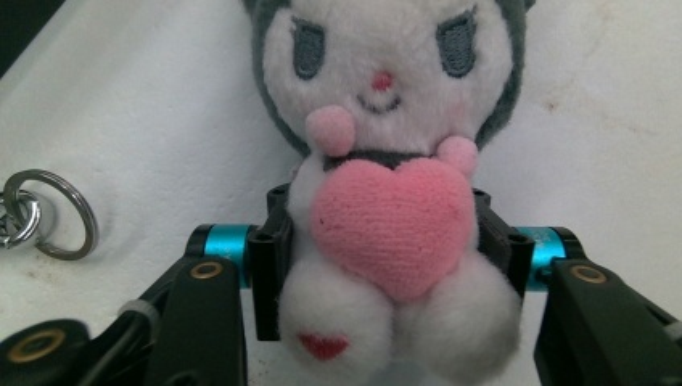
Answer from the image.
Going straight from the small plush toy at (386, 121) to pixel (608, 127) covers 95 millimeters.
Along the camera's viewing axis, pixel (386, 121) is 66 millimeters out.
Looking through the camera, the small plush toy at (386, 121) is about 66 millimeters away.
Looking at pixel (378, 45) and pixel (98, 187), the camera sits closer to pixel (378, 45).
